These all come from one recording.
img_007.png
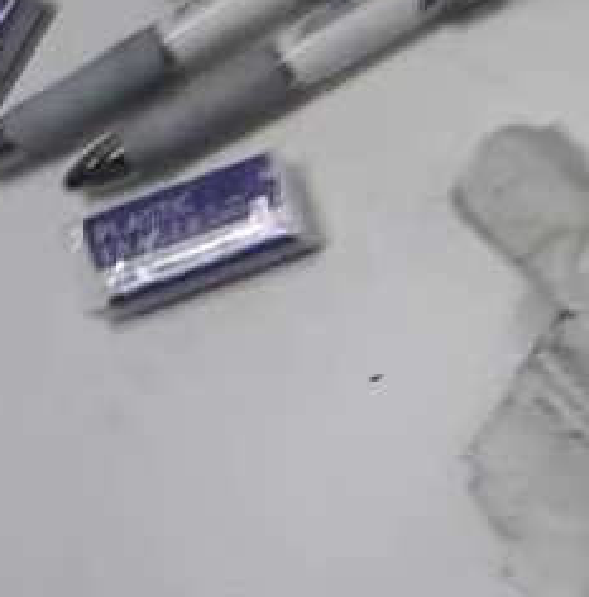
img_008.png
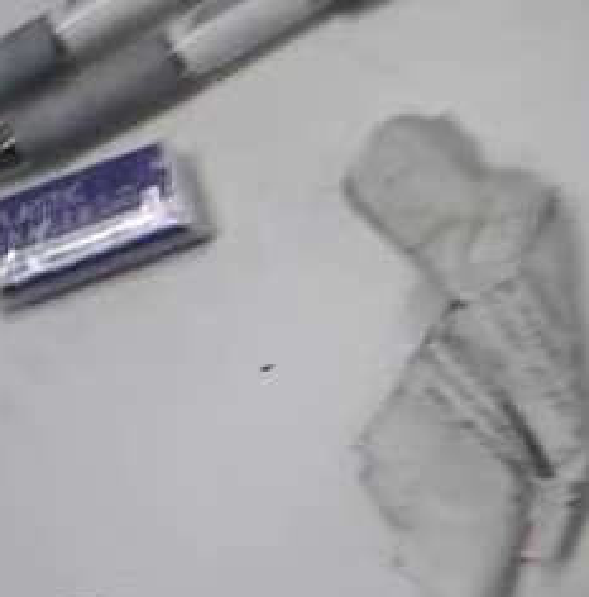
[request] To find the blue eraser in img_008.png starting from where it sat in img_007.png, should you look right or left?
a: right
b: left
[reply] b
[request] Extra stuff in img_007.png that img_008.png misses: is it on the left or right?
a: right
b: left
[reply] b
